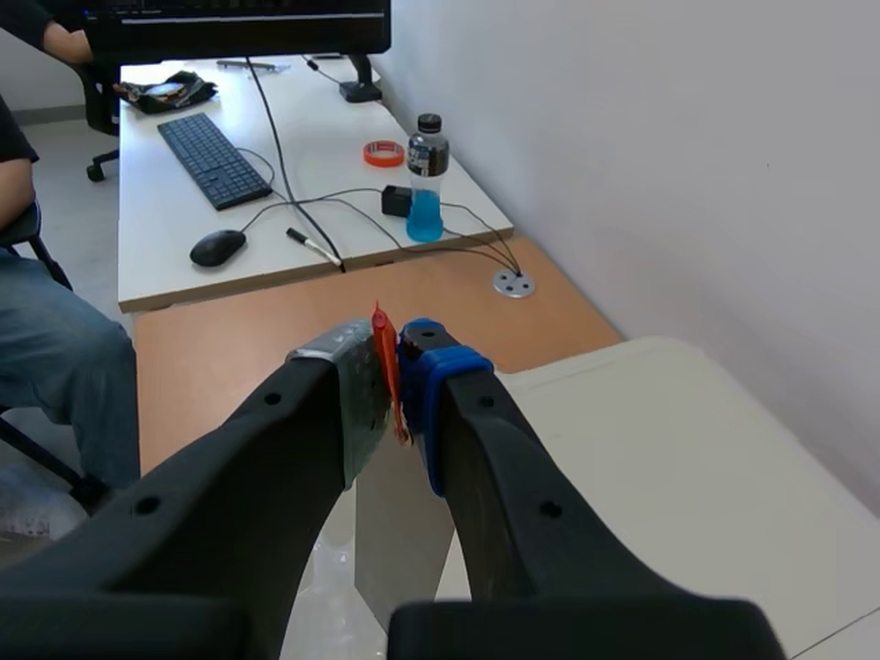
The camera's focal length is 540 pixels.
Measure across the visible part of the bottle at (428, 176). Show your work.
Physical size ≈ 22.2 cm
Endpoints: (427, 241), (429, 115)
Size in pixels = sqrt((429 - 427)^2 + (241 - 115)^2) = 126 px
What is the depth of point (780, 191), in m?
0.55
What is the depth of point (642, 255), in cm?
76.1
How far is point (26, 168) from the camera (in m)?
1.04
